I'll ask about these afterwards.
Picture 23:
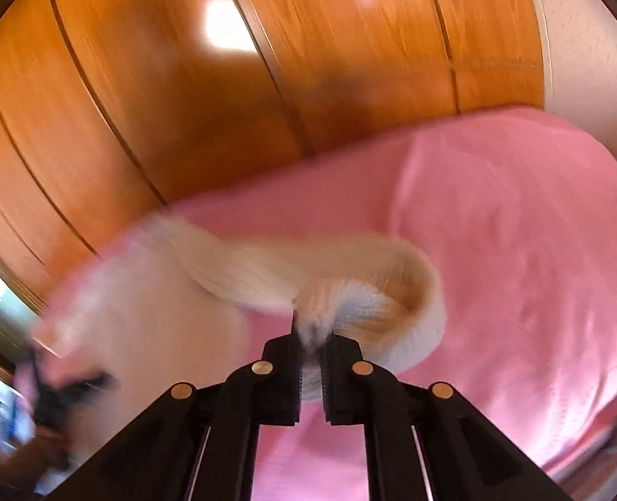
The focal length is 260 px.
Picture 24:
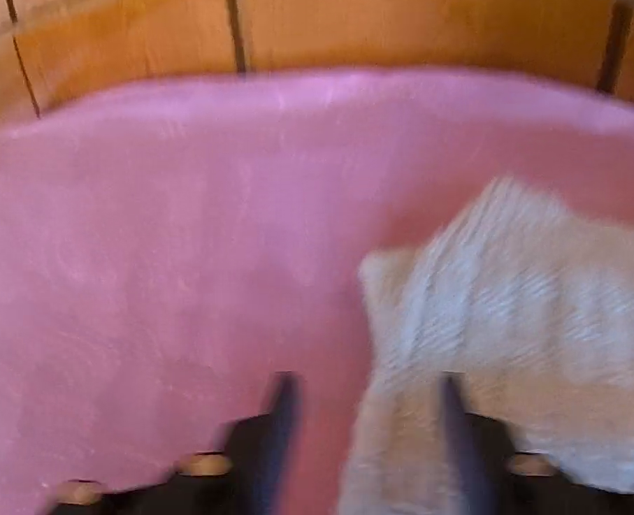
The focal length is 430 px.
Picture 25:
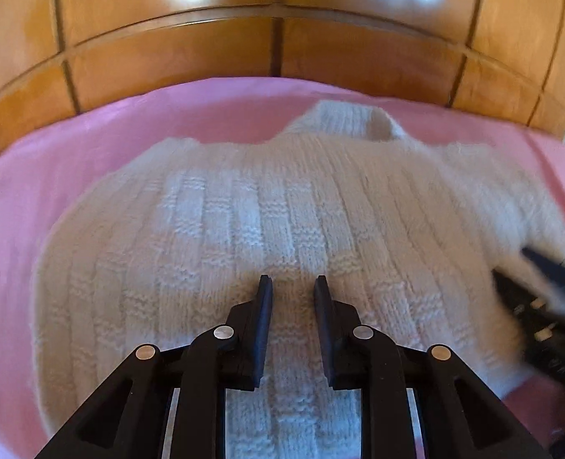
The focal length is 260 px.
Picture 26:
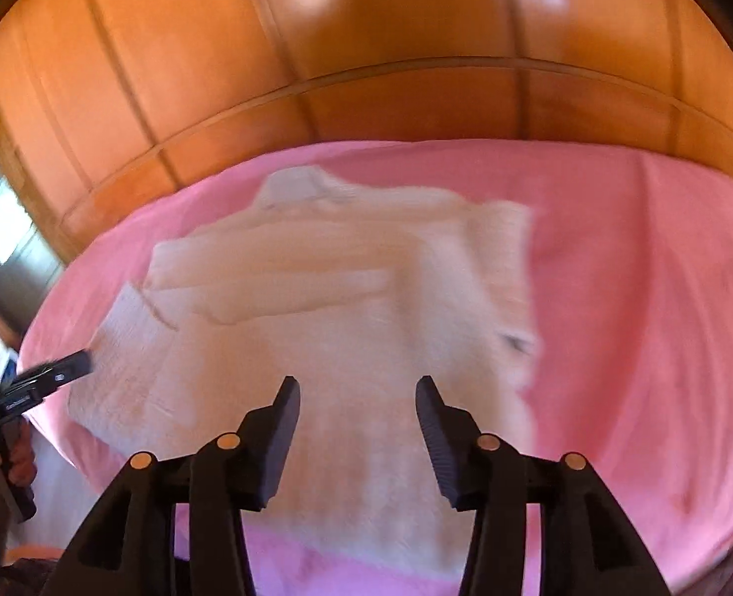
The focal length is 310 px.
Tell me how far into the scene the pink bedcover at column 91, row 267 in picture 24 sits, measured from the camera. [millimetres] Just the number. 247
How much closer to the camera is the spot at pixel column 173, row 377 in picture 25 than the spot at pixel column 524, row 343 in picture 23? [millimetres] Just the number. 139
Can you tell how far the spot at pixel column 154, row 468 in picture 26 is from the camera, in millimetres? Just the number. 57
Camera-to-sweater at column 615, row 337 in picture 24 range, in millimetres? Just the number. 129
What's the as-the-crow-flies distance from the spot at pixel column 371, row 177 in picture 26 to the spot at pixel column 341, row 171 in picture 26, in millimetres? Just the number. 64
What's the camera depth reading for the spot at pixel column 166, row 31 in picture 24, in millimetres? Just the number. 431
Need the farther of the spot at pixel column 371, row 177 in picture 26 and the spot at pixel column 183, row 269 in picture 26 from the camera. spot at pixel column 371, row 177 in picture 26
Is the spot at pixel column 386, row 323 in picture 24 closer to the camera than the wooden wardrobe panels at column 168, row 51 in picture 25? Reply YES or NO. YES.
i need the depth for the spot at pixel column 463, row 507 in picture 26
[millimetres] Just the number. 61
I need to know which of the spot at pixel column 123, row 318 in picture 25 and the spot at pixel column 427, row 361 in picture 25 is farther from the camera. spot at pixel column 123, row 318 in picture 25
